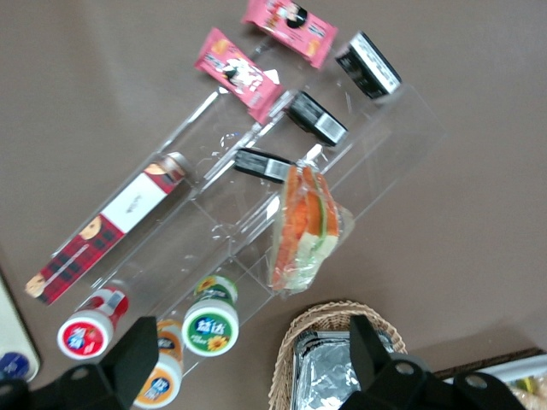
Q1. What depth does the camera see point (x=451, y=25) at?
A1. 50.8 centimeters.

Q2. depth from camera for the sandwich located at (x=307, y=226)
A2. 29.5 centimeters.

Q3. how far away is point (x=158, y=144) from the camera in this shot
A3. 50.3 centimeters.

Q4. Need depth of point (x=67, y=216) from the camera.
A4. 51.1 centimeters.

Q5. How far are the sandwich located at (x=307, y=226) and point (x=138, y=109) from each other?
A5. 34.6 centimeters.

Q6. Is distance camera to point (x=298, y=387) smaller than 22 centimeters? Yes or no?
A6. No.

